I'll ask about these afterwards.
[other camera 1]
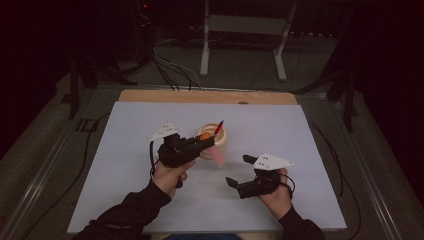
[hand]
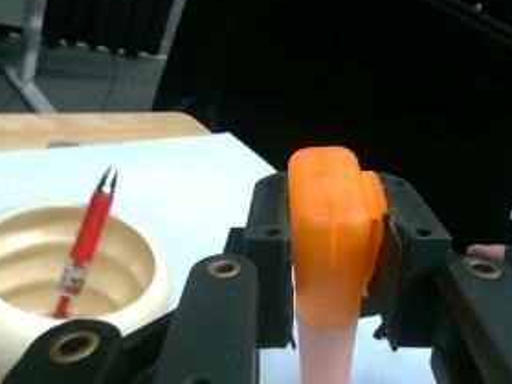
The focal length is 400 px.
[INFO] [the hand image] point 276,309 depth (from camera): 8 cm
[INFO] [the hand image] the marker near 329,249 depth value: 9 cm
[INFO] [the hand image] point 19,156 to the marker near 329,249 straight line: 40 cm
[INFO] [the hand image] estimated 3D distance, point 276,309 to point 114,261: 19 cm
